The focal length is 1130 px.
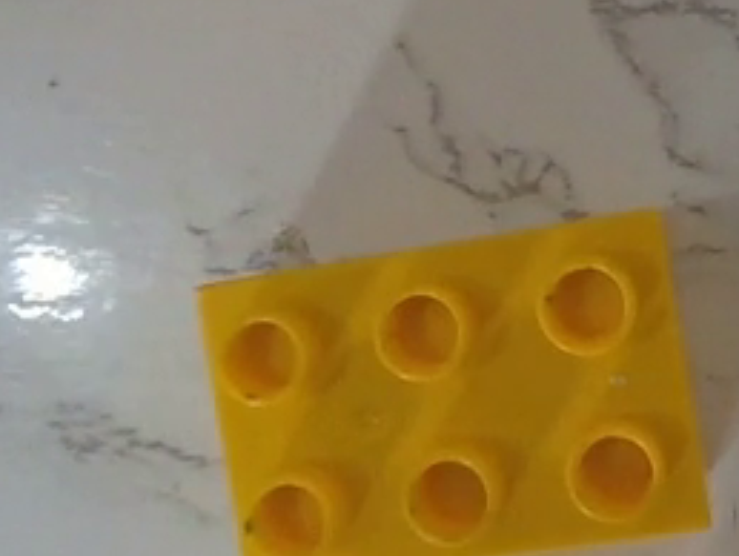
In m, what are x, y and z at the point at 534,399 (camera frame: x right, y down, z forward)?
(0.016, 0.012, 0.110)

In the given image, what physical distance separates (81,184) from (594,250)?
6.7cm

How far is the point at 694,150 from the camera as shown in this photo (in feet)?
0.400

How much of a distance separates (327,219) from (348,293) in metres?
0.022

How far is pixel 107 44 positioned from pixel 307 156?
0.028 meters

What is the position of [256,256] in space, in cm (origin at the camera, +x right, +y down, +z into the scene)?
(-1.3, -0.3, 13.8)

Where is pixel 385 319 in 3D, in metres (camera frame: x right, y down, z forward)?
(0.002, 0.004, 0.110)

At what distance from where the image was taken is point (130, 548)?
14.5 centimetres

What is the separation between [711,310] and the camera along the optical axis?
123 mm

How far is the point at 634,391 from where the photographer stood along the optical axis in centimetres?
10.7

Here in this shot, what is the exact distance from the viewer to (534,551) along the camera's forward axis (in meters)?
0.111

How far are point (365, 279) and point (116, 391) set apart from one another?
0.146ft

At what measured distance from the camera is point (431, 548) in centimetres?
11.3

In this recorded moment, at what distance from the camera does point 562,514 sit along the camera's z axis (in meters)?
0.110

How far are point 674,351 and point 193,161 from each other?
63 millimetres

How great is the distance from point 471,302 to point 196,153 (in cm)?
4.5

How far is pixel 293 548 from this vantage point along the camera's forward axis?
0.115 meters

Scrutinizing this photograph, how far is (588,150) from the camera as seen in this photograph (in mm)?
125
